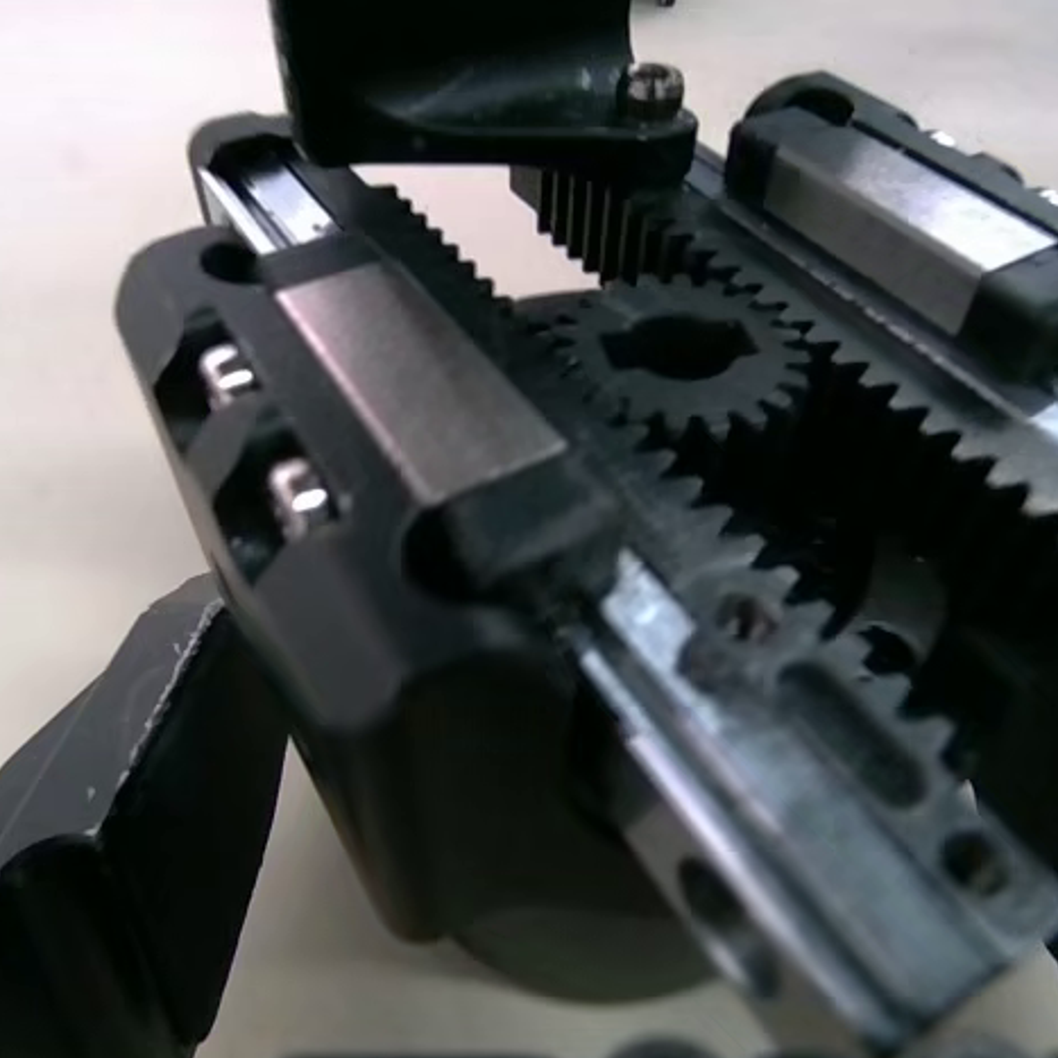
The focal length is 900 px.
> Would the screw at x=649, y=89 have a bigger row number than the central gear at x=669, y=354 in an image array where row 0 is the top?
no
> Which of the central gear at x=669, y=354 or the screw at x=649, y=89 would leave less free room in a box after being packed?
the central gear
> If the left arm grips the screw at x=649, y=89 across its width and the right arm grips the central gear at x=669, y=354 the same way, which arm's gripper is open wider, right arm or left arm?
right arm
